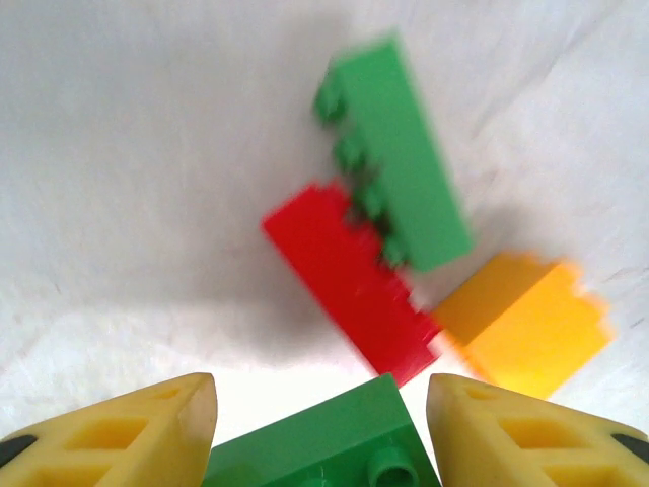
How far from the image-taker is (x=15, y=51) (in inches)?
4.85

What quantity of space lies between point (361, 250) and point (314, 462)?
0.054 metres

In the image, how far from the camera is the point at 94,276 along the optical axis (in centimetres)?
13.4

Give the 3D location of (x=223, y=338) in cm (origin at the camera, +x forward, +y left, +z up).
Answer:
(14.1, 3.4, -3.3)

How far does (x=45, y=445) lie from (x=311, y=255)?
6.9 cm

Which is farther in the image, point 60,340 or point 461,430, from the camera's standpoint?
point 60,340

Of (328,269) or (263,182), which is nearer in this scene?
(328,269)

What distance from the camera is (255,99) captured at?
0.434 ft

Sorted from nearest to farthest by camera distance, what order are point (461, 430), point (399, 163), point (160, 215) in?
point (461, 430) < point (399, 163) < point (160, 215)

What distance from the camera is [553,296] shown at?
11.7 cm

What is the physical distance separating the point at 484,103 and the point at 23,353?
0.182m

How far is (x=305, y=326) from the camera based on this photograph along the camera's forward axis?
0.144 metres

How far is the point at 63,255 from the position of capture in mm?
132

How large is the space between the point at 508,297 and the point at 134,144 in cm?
12.9

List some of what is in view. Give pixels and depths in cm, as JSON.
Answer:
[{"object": "yellow-orange lego", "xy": [522, 320], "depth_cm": 11.7}, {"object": "red lego", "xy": [350, 279], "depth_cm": 11.0}, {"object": "green lego", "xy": [325, 450], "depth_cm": 8.0}]

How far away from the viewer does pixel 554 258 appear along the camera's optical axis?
15.0 cm

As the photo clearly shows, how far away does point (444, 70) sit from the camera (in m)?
0.138

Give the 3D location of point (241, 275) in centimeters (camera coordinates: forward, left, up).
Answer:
(13.9, 2.7, -1.1)
